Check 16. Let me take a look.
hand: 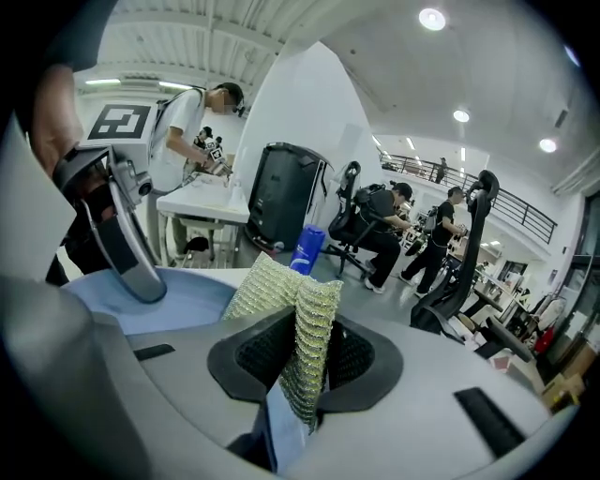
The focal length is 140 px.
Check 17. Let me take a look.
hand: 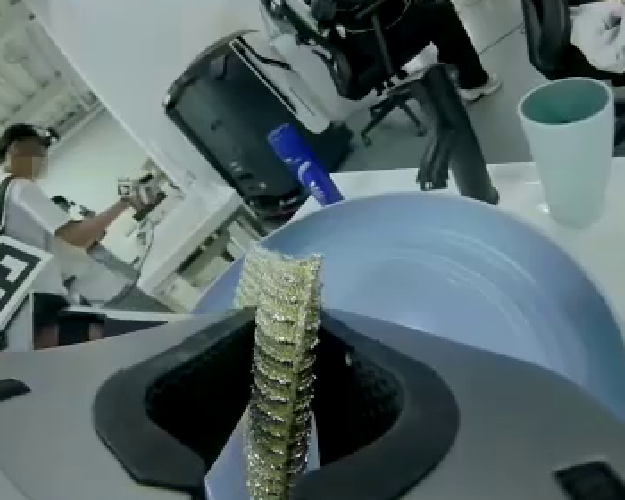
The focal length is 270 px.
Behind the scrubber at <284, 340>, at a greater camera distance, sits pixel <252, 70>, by 4ft.
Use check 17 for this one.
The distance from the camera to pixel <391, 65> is 4ft.
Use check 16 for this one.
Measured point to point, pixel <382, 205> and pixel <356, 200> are 1ft apart.
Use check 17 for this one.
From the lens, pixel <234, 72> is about 4ft away.
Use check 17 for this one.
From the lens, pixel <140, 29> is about 4ft away.
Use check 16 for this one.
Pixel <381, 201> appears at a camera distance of 4ft.
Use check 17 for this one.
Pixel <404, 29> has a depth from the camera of 3ft.
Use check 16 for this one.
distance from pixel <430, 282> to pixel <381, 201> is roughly 5ft
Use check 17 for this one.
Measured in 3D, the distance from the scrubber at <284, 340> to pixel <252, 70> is 5ft.
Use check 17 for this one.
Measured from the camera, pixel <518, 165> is 1ft away.
